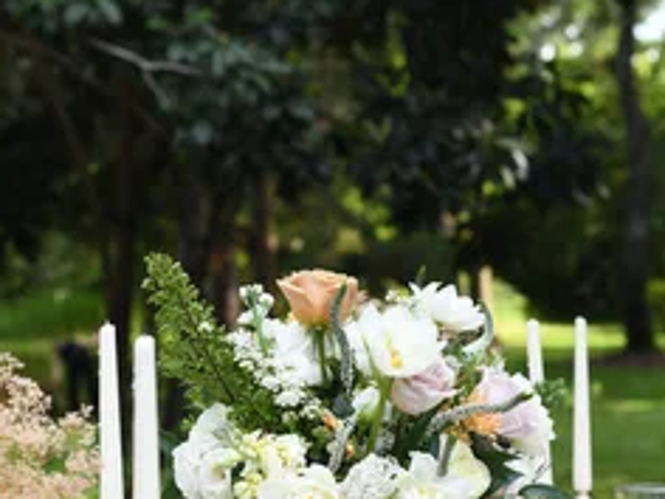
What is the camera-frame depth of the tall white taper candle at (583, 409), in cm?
375.8
